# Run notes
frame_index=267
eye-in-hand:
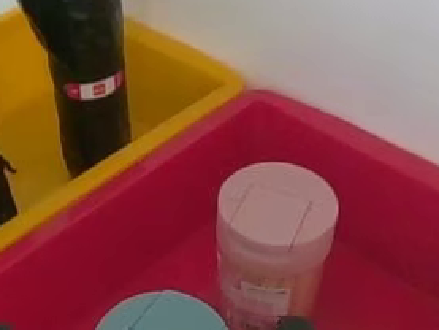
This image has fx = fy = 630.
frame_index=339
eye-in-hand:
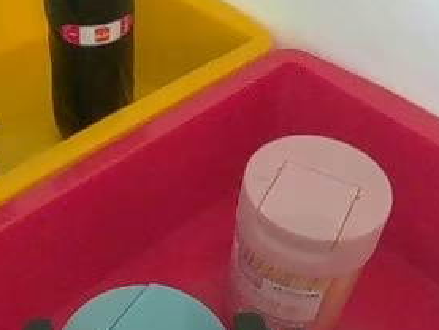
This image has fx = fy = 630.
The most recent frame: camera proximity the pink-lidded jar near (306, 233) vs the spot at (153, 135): the pink-lidded jar near (306, 233)
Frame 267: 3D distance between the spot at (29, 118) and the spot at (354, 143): 225 millimetres
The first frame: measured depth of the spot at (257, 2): 333 millimetres
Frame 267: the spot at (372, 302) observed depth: 321 millimetres
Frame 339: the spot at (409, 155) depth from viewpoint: 267 millimetres
